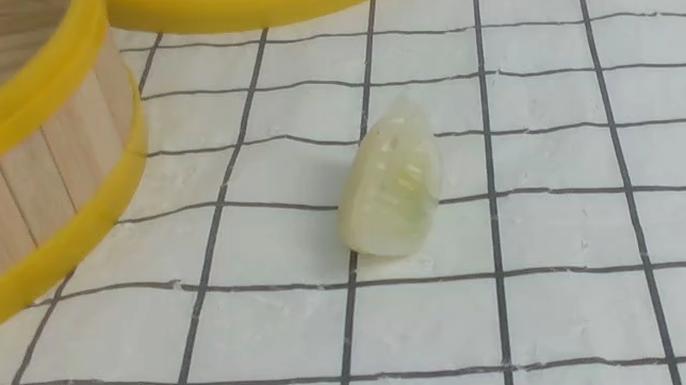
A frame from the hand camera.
### The point at [317, 201]: how much farther than the point at [519, 327] (mm)? No need to be exact.
I'd say 62 millimeters.

### The point at [276, 128]: how much farther than the point at [649, 344] (mm)? No need to be exact.
I'd say 113 millimeters.

### Depth estimate for the point at [653, 26], please. (in mm) No need to be exact.
Somewhere near 422 millimeters.

